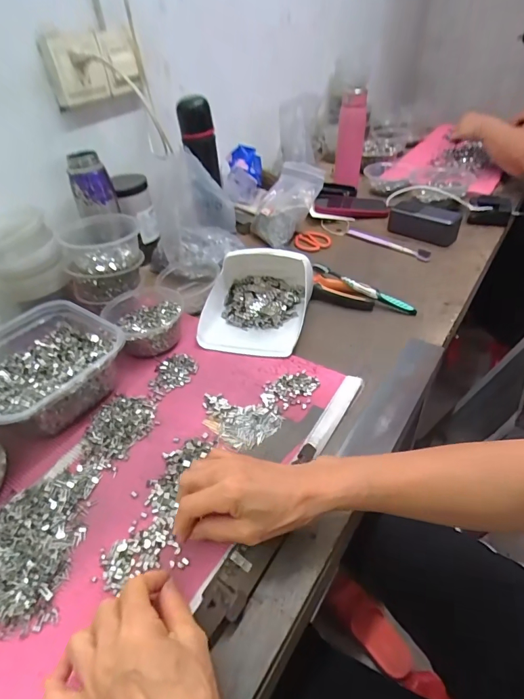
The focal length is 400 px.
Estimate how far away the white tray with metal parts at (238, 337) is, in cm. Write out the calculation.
Opposite edges: (204, 302), (308, 302)
True span across the view ~ 15.7 cm
Span in the image = 308 - 204 = 104 px
Distance from the camera = focal length * true span / span in the image = 400 * 15.7 / 104 = 60.4 cm
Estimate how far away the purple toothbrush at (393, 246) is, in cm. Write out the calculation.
Opposite edges: (345, 232), (430, 257)
True span across the view ~ 17.5 cm
Span in the image = sqrt((430 - 345)**2 + (257 - 232)**2) = 89 px
Distance from the camera = focal length * true span / span in the image = 400 * 17.5 / 89 = 78.7 cm
